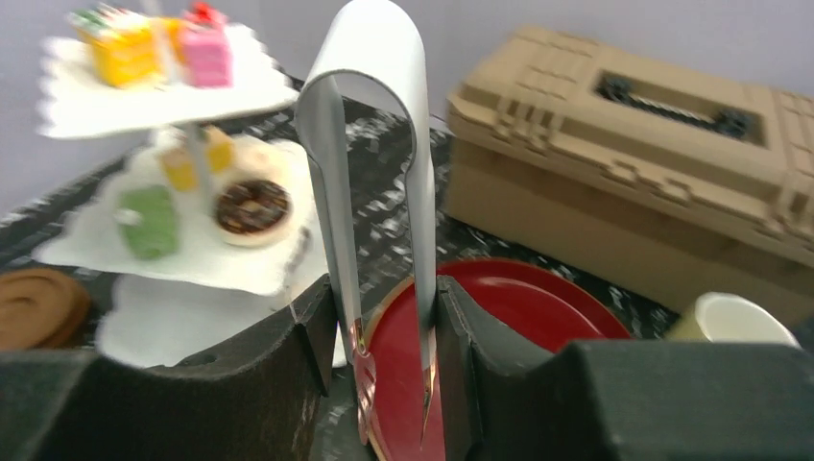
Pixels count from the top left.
Prompt: Which way would you flick the white mug, left or right from the camera's view, to widen its gap to the brown pastry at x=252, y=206?
Response: Right

Prompt: An arrow drawn on the photo from the white mug to the brown pastry points which way horizontally, left or right?
Response: Left

Prompt: Starting a slow upward pan at the bottom of the picture, which would a viewer see before the other: the brown pastry or the white mug?
Response: The white mug

